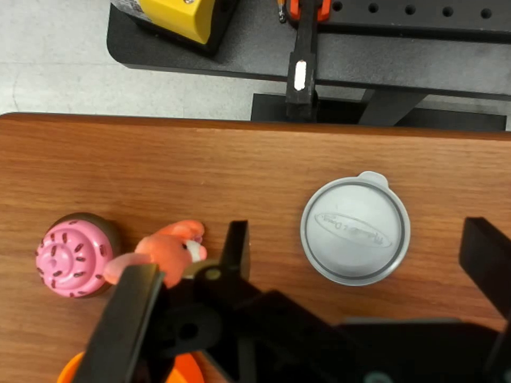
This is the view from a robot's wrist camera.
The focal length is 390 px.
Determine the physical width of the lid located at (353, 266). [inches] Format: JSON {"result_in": 2.7}
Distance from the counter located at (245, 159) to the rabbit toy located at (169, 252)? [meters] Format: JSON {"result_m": 0.085}
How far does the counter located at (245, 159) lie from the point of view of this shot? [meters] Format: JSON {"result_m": 0.261}
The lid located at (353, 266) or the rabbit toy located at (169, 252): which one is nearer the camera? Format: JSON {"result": "rabbit toy"}
